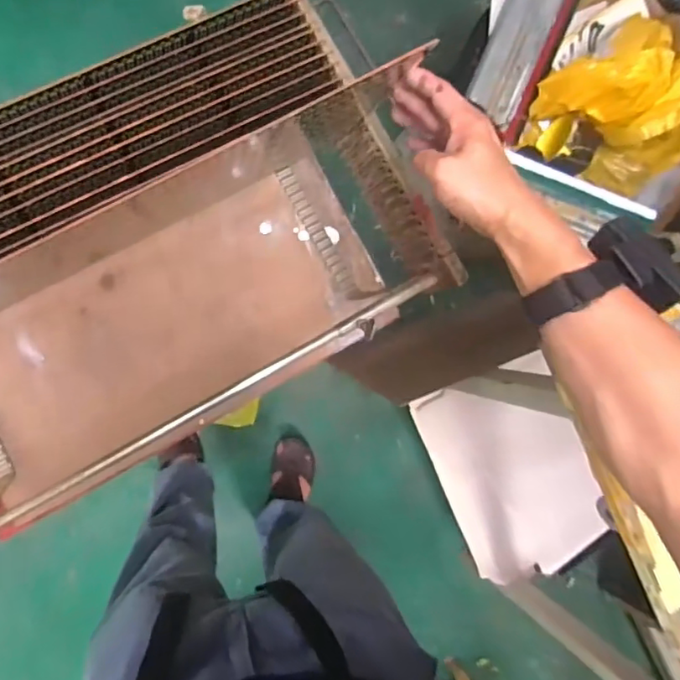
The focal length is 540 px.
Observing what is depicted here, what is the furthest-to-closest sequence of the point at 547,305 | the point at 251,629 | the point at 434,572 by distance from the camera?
1. the point at 434,572
2. the point at 251,629
3. the point at 547,305

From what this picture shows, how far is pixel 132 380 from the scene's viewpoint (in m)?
0.753

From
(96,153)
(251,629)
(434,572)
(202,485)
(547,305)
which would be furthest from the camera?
(434,572)

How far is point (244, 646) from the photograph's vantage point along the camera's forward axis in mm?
575

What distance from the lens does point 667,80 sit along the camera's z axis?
82.2cm

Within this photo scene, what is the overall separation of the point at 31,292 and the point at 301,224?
15.79 inches

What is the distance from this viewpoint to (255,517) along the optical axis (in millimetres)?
1305

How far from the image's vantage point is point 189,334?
77.3cm

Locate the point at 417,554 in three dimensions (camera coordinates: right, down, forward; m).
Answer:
(0.163, 0.511, 1.494)

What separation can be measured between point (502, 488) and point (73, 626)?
105.7 centimetres

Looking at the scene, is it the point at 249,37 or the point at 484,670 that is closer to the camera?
the point at 249,37

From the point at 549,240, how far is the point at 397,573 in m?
1.235

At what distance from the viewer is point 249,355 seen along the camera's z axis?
0.806 m

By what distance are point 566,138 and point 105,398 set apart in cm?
80.9

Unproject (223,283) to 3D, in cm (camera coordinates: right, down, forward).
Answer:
(-18.1, -8.9, 78.7)

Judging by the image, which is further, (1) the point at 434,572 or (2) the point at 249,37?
(1) the point at 434,572

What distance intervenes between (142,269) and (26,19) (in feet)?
3.096

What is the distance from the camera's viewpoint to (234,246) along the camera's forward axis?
786mm

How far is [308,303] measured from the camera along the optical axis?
82.1 centimetres

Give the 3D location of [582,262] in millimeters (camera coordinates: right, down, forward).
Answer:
(160, -59, 409)

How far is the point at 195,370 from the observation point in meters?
0.781

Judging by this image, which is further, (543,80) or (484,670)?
(484,670)

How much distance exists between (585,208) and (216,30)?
24.69 inches
